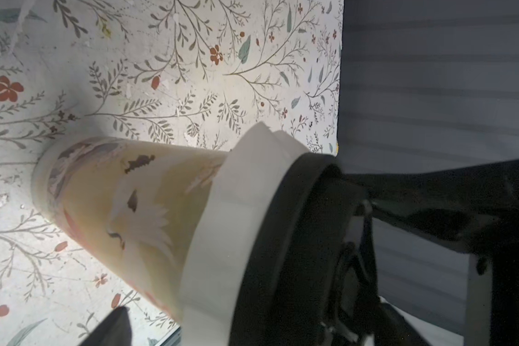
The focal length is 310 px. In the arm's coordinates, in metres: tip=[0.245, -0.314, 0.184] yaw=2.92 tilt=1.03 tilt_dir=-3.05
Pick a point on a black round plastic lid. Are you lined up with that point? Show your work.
Black round plastic lid: pixel (286, 275)
Spot straight below the gripper: (13, 204)
Gap right in the image: about -0.006 m (measured parallel to the ground, though from here the point appears right of the landing spot)
Gap up in the image: about 0.022 m (measured parallel to the ground, though from here the point appears below the landing spot)
Image right, in the arm's axes = (cos(yaw), sin(yaw)) = (cos(2.92), sin(2.92)) = (-0.976, 0.220)
Image up, in the arm's axes = (-sin(yaw), cos(yaw)) = (-0.220, -0.976)
Move = gap right * image right + gap up * image up = -0.006 * (-0.976, 0.220) + 0.022 * (-0.220, -0.976) = (0.001, -0.023) m
Target = tip + move = (0.245, -0.314) + (0.001, -0.023) = (0.246, -0.337) m
Length of the move = sqrt(0.001^2 + (-0.023)^2) = 0.023 m
Lined up (within 0.02 m)? 0.023 >= 0.02, so no
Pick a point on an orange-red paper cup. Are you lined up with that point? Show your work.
Orange-red paper cup: pixel (115, 212)
Spot straight below the gripper: (13, 204)
Gap right in the image: about -0.001 m
Gap up in the image: about 0.018 m (measured parallel to the ground, though from here the point appears below the landing spot)
Image right, in the arm's axes = (cos(yaw), sin(yaw)) = (cos(2.92), sin(2.92)) = (-0.976, 0.220)
Image up, in the arm's axes = (-sin(yaw), cos(yaw)) = (-0.220, -0.976)
Move = gap right * image right + gap up * image up = -0.001 * (-0.976, 0.220) + 0.018 * (-0.220, -0.976) = (-0.003, -0.018) m
Target = tip + move = (0.245, -0.314) + (-0.003, -0.018) = (0.242, -0.332) m
Length of the move = sqrt((-0.003)^2 + (-0.018)^2) = 0.018 m
Lined up (within 0.02 m)? 0.018 < 0.02, so yes
